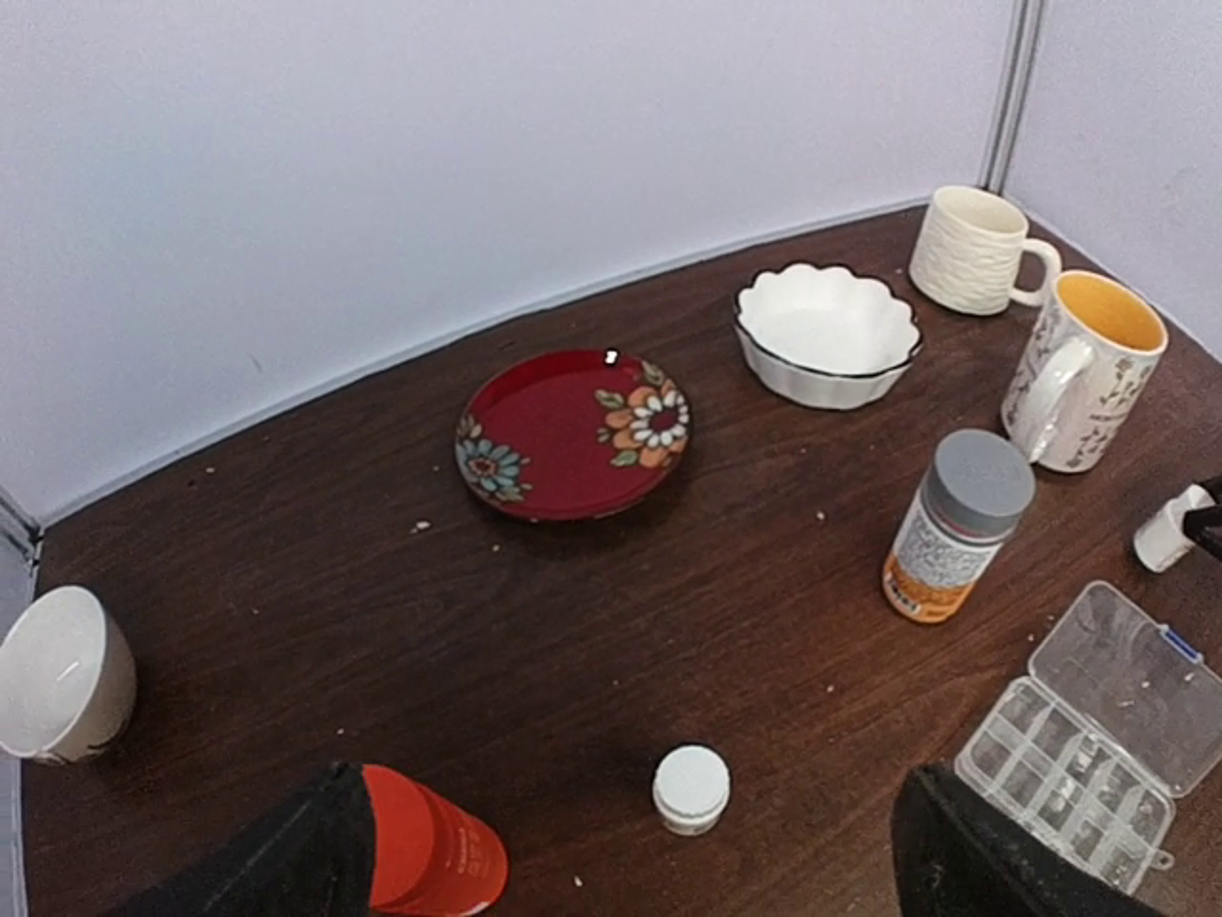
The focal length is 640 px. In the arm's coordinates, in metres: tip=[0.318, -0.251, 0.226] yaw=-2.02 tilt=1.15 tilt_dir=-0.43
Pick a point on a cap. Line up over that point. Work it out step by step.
Cap: at (694, 774)
Where the gripper would land: (657, 902)
Offset right in the picture ≈ 0.016 m
Offset up in the picture ≈ 0.048 m
Picture right, in the arm's axes = (cos(yaw), sin(yaw)) = (cos(-2.02), sin(-2.02)) = (-0.434, -0.901)
Picture up, in the arm's axes = (-sin(yaw), cos(yaw)) = (0.901, -0.434)
Move = offset right × picture right + offset up × picture up = 0.016 × (-0.434, -0.901) + 0.048 × (0.901, -0.434) = (0.036, -0.035) m
New position = tip + move = (0.318, -0.251) + (0.036, -0.035) = (0.354, -0.286) m
Distance to move = √(0.036² + (-0.035)²) = 0.050 m
Lined up to begin with (within 0.02 m)? 0.050 ≥ 0.02, so no
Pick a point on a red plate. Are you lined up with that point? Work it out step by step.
Red plate: at (575, 430)
Where the gripper would land: (657, 902)
Offset right in the picture ≈ -0.052 m
Offset up in the picture ≈ 0.289 m
Picture right, in the arm's axes = (cos(yaw), sin(yaw)) = (cos(-2.02), sin(-2.02)) = (-0.434, -0.901)
Picture up, in the arm's axes = (-sin(yaw), cos(yaw)) = (0.901, -0.434)
Move = offset right × picture right + offset up × picture up = -0.052 × (-0.434, -0.901) + 0.289 × (0.901, -0.434) = (0.283, -0.079) m
New position = tip + move = (0.318, -0.251) + (0.283, -0.079) = (0.601, -0.330) m
Distance to move = √(0.283² + (-0.079)²) = 0.294 m
Lined up (within 0.02 m)? 0.294 ≥ 0.02, so no
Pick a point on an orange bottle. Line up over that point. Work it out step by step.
Orange bottle: at (440, 860)
Where the gripper would land: (657, 902)
Offset right in the picture ≈ -0.072 m
Offset up in the picture ≈ 0.004 m
Picture right, in the arm's axes = (cos(yaw), sin(yaw)) = (cos(-2.02), sin(-2.02)) = (-0.434, -0.901)
Picture up, in the arm's axes = (-sin(yaw), cos(yaw)) = (0.901, -0.434)
Move = offset right × picture right + offset up × picture up = -0.072 × (-0.434, -0.901) + 0.004 × (0.901, -0.434) = (0.035, 0.063) m
New position = tip + move = (0.318, -0.251) + (0.035, 0.063) = (0.353, -0.188) m
Distance to move = √(0.035² + 0.063²) = 0.072 m
Lined up to begin with (within 0.02 m)? 0.072 ≥ 0.02, so no
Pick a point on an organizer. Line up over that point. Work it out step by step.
Organizer: at (1093, 744)
Where the gripper would land: (657, 902)
Offset right in the picture ≈ 0.235 m
Offset up in the picture ≈ 0.048 m
Picture right, in the arm's axes = (cos(yaw), sin(yaw)) = (cos(-2.02), sin(-2.02)) = (-0.434, -0.901)
Picture up, in the arm's axes = (-sin(yaw), cos(yaw)) = (0.901, -0.434)
Move = offset right × picture right + offset up × picture up = 0.235 × (-0.434, -0.901) + 0.048 × (0.901, -0.434) = (-0.059, -0.233) m
New position = tip + move = (0.318, -0.251) + (-0.059, -0.233) = (0.259, -0.484) m
Distance to move = √((-0.059)² + (-0.233)²) = 0.240 m
Lined up to begin with (within 0.02 m)? 0.240 ≥ 0.02, so no
